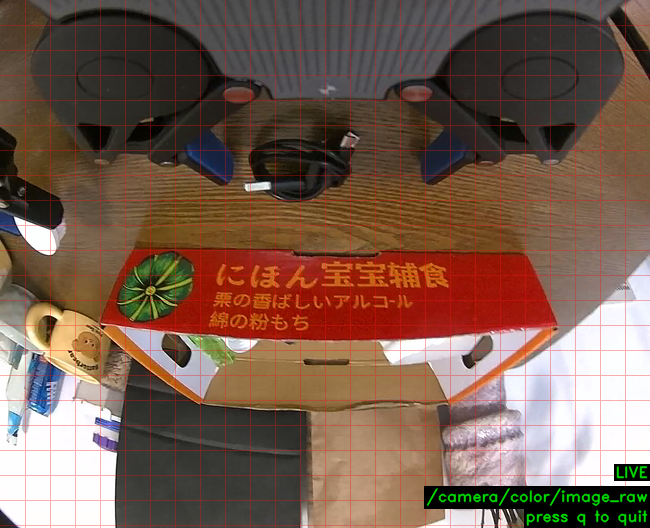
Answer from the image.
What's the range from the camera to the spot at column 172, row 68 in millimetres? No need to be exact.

The spot at column 172, row 68 sits about 47 mm away.

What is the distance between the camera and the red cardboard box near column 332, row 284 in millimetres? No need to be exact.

188 mm or so.

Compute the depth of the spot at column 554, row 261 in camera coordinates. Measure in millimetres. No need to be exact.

It's about 226 mm away.

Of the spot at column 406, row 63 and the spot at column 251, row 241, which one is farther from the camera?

The spot at column 251, row 241 is more distant.

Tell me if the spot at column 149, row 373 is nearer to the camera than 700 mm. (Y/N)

Y

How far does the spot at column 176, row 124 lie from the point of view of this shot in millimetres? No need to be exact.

Depth: 70 mm.

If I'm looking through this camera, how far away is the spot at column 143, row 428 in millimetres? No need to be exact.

It's roughly 301 mm from the lens.

